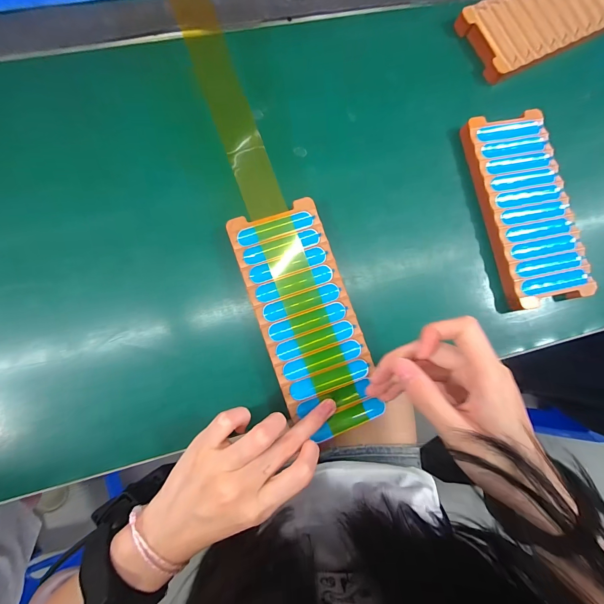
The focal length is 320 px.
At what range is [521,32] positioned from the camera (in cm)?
30.2

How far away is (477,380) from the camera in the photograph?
0.176 m

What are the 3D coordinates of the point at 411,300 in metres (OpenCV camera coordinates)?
(0.095, -0.001, 0.274)

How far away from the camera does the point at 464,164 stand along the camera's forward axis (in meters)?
0.293

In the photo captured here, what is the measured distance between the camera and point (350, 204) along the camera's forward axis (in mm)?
279

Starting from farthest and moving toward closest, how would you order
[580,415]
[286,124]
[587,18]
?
[580,415] > [587,18] > [286,124]

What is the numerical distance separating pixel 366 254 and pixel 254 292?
102 millimetres

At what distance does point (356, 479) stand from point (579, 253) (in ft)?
1.163

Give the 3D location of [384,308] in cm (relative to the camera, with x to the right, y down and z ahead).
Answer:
(7.0, 0.5, 27.0)

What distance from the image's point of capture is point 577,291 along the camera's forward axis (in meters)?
0.274

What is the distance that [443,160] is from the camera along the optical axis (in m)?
0.291

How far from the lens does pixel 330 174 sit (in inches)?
11.04

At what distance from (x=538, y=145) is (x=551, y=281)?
12.6 cm

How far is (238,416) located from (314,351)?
0.241 ft

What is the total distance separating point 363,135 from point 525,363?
589 mm

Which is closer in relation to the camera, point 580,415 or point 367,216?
point 367,216

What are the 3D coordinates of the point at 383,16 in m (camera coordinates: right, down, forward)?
(0.078, -0.275, 0.305)

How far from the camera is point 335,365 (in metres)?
0.244

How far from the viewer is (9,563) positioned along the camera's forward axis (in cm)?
42.6

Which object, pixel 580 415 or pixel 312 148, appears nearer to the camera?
pixel 312 148

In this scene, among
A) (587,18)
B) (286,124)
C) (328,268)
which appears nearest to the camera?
(328,268)

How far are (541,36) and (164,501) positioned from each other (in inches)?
20.16

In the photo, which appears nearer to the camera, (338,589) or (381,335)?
(381,335)
